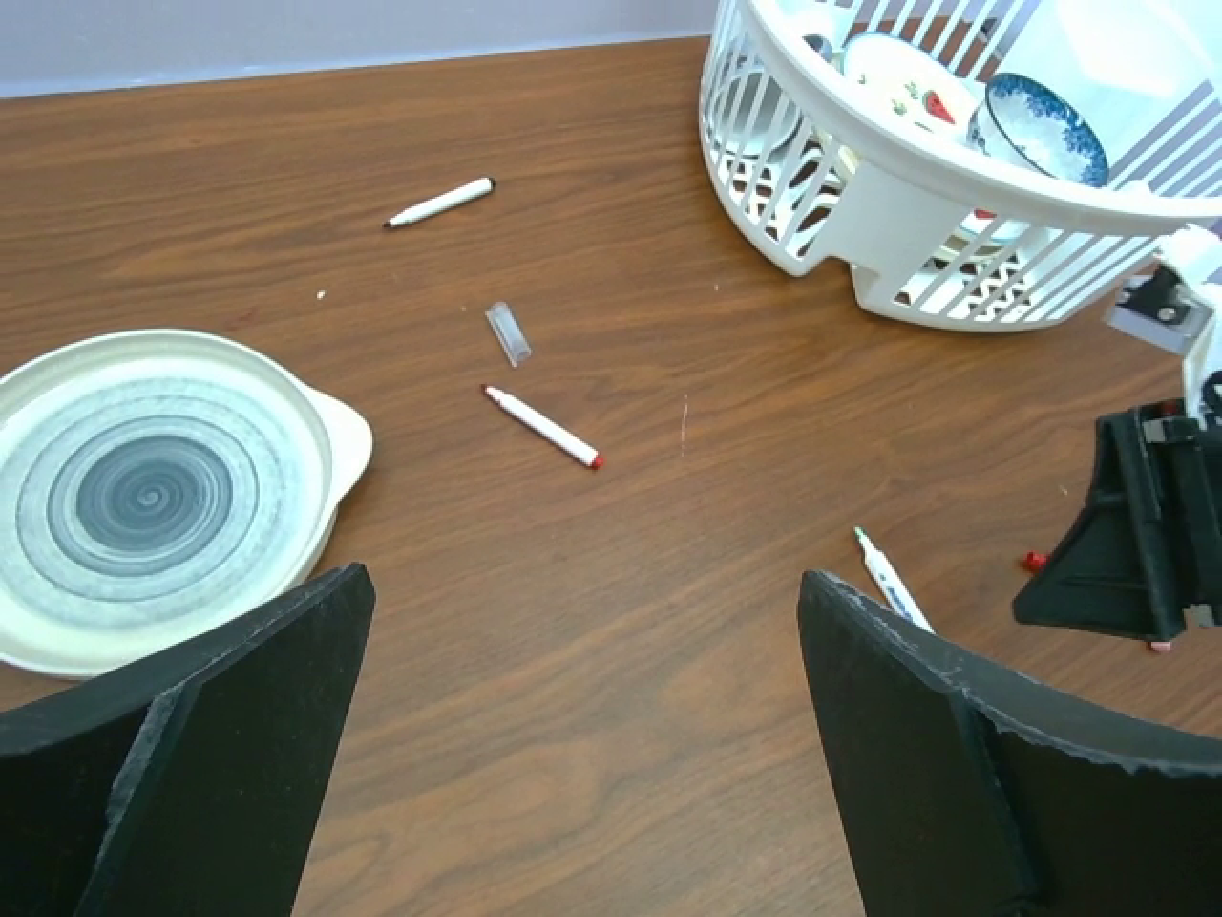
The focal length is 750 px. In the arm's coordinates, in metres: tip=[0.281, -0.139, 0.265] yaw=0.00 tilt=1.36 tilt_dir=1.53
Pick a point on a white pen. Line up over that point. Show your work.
White pen: at (503, 400)
Going straight down, the gripper lands at: (510, 761)
Error right in the image ≈ -0.019 m
Error up in the image ≈ 0.203 m
Image right, in the arm's axes = (cos(yaw), sin(yaw)) = (cos(0.00), sin(0.00)) = (1.000, 0.000)
Image up, in the arm's axes = (-sin(yaw), cos(yaw)) = (0.000, 1.000)
Move = error right × image right + error up × image up = -0.019 × (1.000, 0.000) + 0.203 × (0.000, 1.000) = (-0.019, 0.203) m
Goal = tip + move = (0.281, -0.139) + (-0.019, 0.203) = (0.262, 0.064) m
Length of the move = √((-0.019)² + 0.203²) = 0.204 m
Lined up to begin with (within 0.02 m)? 0.204 ≥ 0.02, so no
